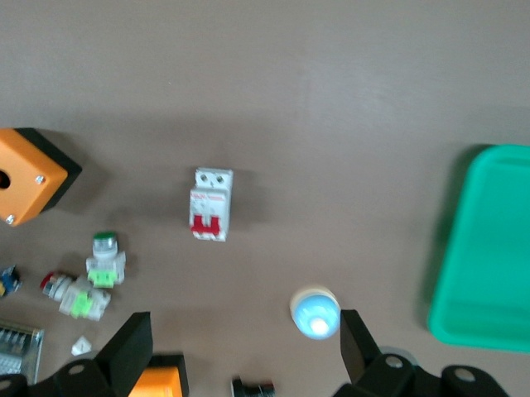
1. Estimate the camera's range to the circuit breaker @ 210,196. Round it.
Roughly 34 centimeters
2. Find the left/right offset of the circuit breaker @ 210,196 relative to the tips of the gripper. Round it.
5 centimeters to the left
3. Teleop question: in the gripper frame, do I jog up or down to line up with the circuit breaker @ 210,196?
Up
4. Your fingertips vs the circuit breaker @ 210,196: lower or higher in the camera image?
Lower
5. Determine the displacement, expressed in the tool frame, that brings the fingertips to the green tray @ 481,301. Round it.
31 centimeters to the right; 11 centimeters down; 26 centimeters forward
